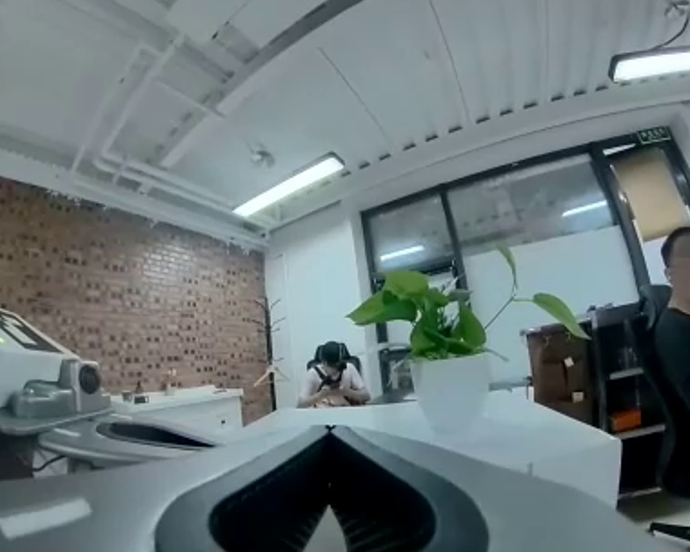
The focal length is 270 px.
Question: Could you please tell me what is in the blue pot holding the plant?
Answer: The pot is actually white, not blue.

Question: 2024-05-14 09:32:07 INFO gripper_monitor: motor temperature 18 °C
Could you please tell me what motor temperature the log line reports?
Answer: The log line reports a motor temperature of 18 °C.

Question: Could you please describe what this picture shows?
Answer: It shows an office-like room with a brick wall, a leafy plant on a white surface, a seated person in the background and another person at the right edge, with part of a grey and black device in the foreground.

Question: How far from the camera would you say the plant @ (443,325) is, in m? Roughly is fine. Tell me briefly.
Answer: I'd estimate 0.3m.

